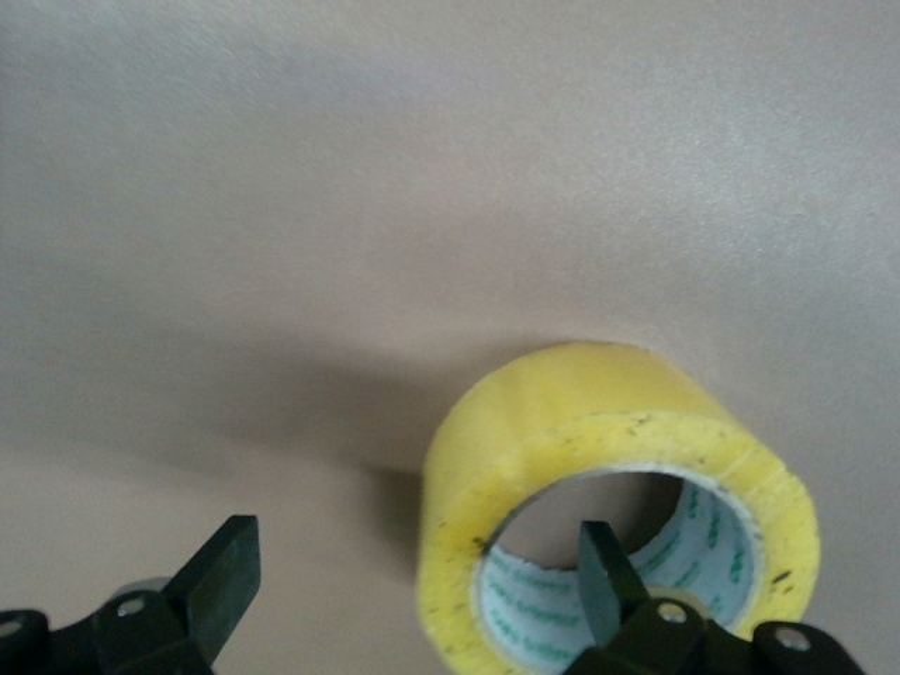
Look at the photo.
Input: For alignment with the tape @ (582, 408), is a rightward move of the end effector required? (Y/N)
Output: Y.
